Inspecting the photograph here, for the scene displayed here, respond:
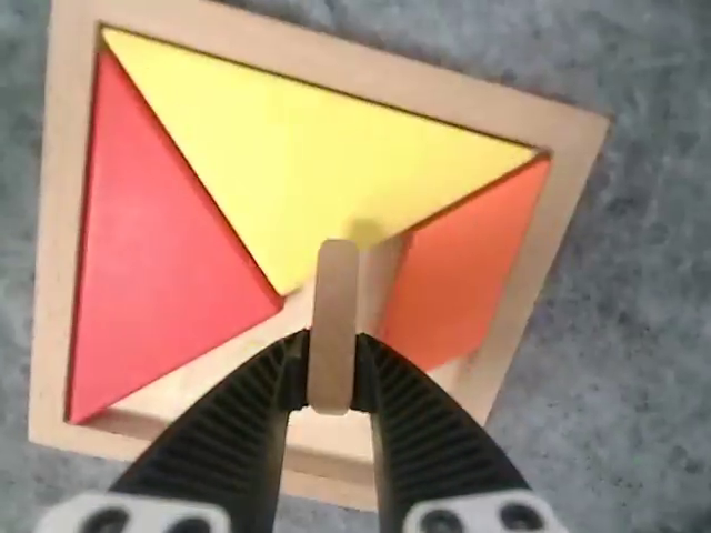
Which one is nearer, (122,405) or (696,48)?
(696,48)

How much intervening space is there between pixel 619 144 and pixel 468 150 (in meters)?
0.038

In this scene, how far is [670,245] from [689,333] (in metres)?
0.027

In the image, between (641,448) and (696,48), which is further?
(641,448)

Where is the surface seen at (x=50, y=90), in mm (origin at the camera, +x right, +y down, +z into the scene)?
(-68, -39, 116)

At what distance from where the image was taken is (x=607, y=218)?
0.127m

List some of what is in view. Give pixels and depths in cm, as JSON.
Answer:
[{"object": "big red triangle", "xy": [157, 268], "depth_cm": 12.7}, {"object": "big yellow triangle", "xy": [323, 146], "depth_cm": 11.6}, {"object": "smaller orange triangle", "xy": [456, 289], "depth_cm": 12.5}, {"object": "square wooden tray", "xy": [334, 66], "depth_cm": 11.1}]

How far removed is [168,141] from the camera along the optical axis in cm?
11.7

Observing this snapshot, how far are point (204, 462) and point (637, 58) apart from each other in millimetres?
123

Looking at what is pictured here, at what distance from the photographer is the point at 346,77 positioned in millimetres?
112

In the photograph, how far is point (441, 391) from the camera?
102 millimetres

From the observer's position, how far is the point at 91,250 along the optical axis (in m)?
0.126

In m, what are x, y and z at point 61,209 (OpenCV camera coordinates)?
(-0.070, -0.012, 0.123)

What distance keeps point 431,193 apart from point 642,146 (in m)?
0.052

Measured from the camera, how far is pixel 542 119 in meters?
0.113

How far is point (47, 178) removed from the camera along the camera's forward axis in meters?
0.121

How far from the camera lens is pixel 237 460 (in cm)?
8.4
